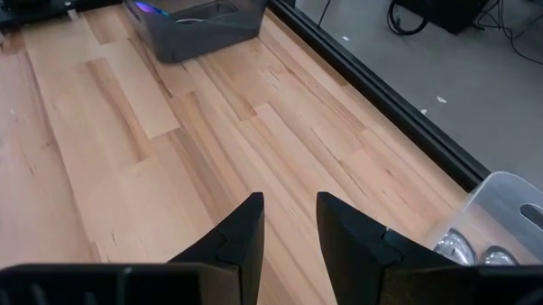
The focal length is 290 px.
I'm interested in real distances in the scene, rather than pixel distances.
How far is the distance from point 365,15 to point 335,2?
0.26 metres

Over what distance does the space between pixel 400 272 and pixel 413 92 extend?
185.8 cm

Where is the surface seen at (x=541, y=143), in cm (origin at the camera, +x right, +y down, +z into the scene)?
(142.9, -4.5, 155.5)

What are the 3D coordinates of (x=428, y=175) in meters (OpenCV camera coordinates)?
(0.195, 0.029, 0.364)

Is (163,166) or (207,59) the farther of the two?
(207,59)

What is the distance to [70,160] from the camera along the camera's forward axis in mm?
326

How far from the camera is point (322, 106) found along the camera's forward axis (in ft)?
1.36

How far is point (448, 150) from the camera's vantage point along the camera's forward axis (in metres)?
0.37

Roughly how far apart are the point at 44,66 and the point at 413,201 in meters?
0.52

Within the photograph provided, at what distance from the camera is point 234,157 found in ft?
1.15

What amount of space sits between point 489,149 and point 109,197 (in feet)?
5.76

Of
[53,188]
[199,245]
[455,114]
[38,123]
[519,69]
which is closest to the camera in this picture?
[199,245]

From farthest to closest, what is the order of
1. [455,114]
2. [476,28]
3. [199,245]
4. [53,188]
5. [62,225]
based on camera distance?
[476,28] → [455,114] → [53,188] → [62,225] → [199,245]

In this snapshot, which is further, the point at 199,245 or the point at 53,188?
the point at 53,188

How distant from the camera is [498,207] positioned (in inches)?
12.50

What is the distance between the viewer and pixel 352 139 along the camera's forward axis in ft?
1.26

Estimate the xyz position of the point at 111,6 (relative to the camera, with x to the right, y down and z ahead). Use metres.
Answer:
(-0.278, -0.253, 0.499)

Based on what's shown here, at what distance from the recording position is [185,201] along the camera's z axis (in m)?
0.31

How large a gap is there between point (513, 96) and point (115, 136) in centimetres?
218.2

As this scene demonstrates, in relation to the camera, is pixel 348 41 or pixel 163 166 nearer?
pixel 163 166

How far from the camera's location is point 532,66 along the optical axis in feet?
6.37

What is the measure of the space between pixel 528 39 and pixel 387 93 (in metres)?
2.51

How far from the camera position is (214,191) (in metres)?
0.32
